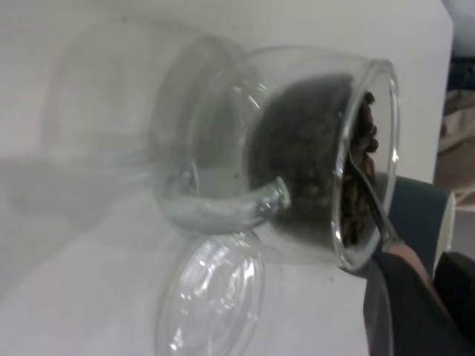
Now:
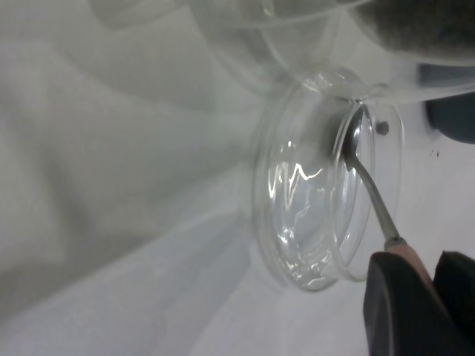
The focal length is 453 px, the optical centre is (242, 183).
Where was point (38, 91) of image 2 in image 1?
[37, 244]
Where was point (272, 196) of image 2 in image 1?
[183, 313]
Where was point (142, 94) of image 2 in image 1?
[102, 243]
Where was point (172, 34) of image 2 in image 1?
[131, 203]
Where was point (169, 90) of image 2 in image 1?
[121, 239]
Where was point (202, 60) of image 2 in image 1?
[148, 218]
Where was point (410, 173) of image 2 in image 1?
[304, 296]
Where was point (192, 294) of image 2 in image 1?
out of view
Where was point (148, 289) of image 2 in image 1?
out of view
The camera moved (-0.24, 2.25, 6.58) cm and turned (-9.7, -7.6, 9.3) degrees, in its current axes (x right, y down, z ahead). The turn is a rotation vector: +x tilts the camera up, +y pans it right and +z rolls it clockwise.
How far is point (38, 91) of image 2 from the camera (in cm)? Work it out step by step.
In image 1: (37, 244)
Lens distortion: small
Without the rotation = (37, 244) rotated by (9.7, 7.6, -9.3) degrees = (113, 192)
Shift in y = 192 − 91 = 101 px
Pixels from centre = 192 − 183 = 9 px
Depth = (focal length × move down − pixels from centre × move ahead) ÷ shift = (453 × 2.25 − 9 × 6.58) ÷ 101 = (1019.25 − 59.22) ÷ 101 = 960.03 ÷ 101 = 9.5 cm
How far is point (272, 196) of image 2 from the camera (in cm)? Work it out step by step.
In image 1: (183, 313)
Lens distortion: small
Without the rotation = (183, 313) rotated by (9.7, 7.6, -9.3) degrees = (259, 235)
Shift in y = 235 − 196 = 39 px
Pixels from centre = 235 − 183 = 52 px
Depth = (focal length × move down − pixels from centre × move ahead) ÷ shift = (453 × 2.25 − 52 × 6.58) ÷ 39 = (1019.25 − 342.16) ÷ 39 = 677.09 ÷ 39 = 17.4 cm
